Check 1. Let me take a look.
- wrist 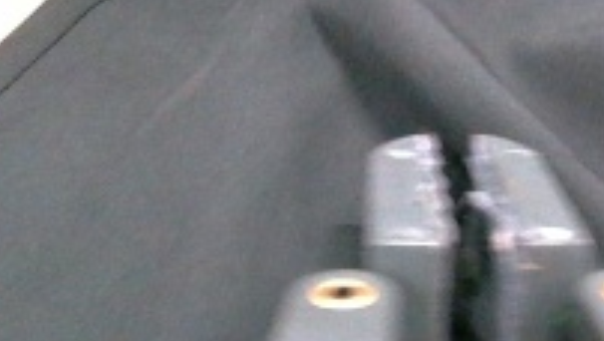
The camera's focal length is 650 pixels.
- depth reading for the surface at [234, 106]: 0.15 metres
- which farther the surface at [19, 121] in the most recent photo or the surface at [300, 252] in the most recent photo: The surface at [19, 121] in the most recent photo
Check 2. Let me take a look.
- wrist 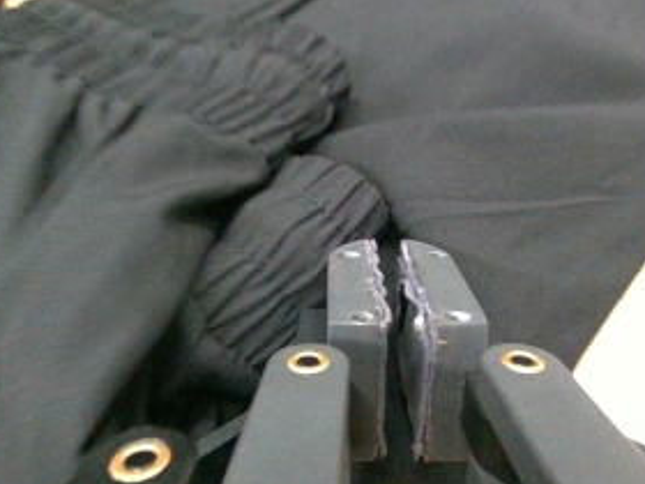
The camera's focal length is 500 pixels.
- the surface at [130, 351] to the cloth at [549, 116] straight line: 0.12 metres
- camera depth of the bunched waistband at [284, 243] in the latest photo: 0.11 metres
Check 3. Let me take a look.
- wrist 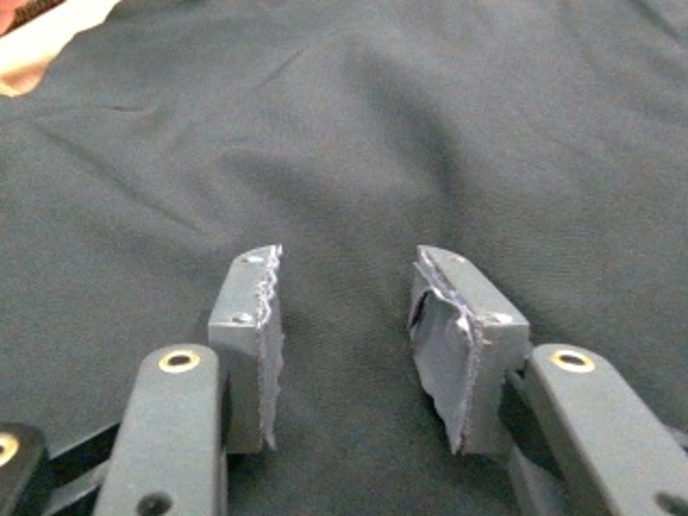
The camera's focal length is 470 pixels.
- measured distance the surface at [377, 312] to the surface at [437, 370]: 0.04 metres
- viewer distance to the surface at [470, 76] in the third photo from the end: 0.13 metres
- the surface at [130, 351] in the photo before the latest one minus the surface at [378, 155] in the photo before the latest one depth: -0.06 metres
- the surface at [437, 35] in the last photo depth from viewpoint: 0.22 metres
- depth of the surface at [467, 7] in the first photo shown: 0.15 metres
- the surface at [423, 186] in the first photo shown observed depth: 0.09 metres
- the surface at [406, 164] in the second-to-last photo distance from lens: 0.15 metres
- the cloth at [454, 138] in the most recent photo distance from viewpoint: 0.17 metres
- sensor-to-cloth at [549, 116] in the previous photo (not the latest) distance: 0.14 metres
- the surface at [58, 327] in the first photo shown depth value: 0.12 metres
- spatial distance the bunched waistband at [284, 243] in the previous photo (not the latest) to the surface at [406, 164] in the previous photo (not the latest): 0.06 metres
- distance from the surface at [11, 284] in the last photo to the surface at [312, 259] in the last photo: 0.10 metres
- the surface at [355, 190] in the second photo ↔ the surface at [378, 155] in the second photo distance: 0.04 metres
